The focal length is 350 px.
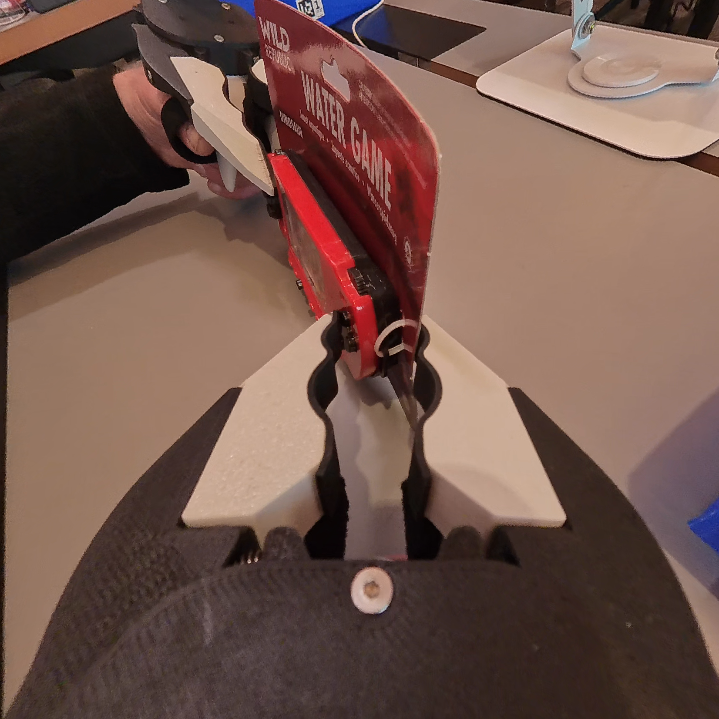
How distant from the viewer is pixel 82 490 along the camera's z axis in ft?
0.725

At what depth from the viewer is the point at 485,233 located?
249mm

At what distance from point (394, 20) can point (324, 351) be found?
25.51 inches

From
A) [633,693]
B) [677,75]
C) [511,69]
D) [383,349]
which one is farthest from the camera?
[511,69]

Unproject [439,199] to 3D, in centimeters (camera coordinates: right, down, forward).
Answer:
(6.8, -13.3, 28.1)

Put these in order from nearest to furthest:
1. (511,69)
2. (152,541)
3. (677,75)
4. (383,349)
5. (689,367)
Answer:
(152,541)
(383,349)
(689,367)
(677,75)
(511,69)

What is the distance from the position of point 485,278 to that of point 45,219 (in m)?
0.366

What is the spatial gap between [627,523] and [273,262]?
27.7 cm

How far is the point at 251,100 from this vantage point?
24.3 centimetres

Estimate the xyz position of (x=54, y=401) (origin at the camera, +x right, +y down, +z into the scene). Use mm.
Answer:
(-216, 29, 264)

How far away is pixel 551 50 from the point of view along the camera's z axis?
1.160ft

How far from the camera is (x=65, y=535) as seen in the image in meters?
0.209

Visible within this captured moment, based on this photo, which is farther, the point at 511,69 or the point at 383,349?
the point at 511,69

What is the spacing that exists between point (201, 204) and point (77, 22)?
56.8 centimetres

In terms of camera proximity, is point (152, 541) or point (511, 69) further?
point (511, 69)

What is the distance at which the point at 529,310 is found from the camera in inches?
8.25

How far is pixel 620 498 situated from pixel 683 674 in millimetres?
26

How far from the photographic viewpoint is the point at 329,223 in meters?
0.154

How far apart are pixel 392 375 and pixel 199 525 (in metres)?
0.113

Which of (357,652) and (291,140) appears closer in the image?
(357,652)

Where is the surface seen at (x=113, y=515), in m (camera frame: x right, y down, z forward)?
(-0.044, 0.028, 0.066)

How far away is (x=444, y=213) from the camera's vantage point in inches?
10.64

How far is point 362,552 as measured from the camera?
16.7 cm
